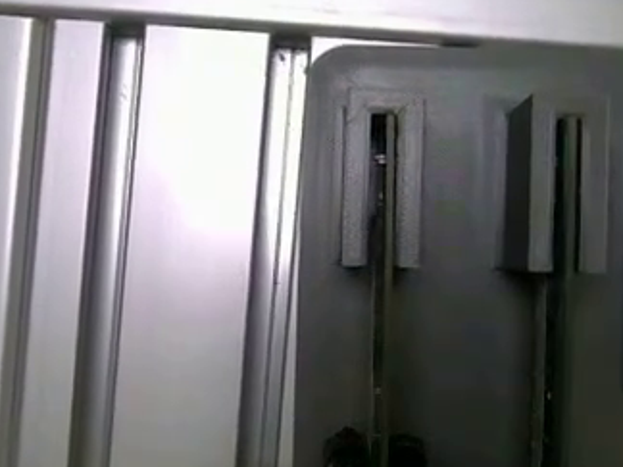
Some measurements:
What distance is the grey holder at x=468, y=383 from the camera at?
about 16.3 cm

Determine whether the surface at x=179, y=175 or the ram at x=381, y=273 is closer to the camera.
the ram at x=381, y=273

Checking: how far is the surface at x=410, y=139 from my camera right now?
about 15.1 cm

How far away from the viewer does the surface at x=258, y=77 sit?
about 17.9 cm

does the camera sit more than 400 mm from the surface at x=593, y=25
no

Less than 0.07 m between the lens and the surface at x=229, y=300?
no

